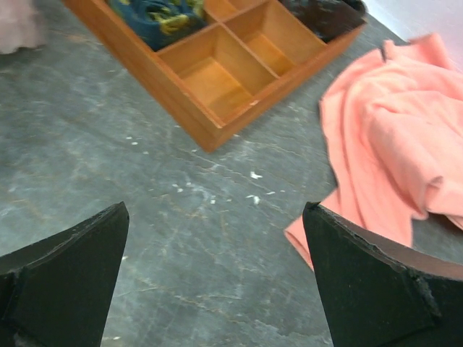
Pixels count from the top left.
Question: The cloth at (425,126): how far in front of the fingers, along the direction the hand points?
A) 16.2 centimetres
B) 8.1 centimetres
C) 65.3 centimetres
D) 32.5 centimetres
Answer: A

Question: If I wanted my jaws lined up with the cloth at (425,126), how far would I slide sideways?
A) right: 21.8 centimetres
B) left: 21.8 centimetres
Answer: A

